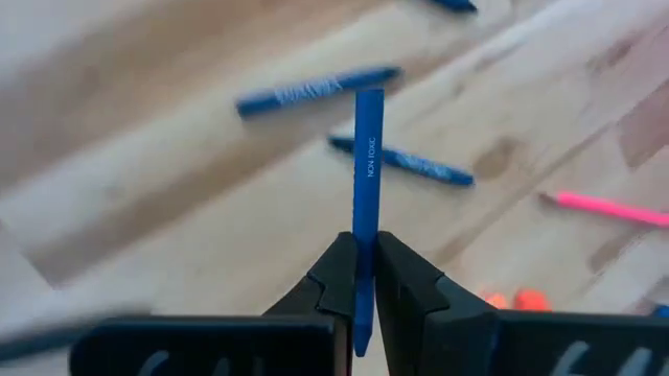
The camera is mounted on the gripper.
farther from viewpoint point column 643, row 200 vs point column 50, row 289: Point column 643, row 200
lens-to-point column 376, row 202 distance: 0.097 m
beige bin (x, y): No beige bin in view
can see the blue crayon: Yes
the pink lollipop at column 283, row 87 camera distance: Not visible
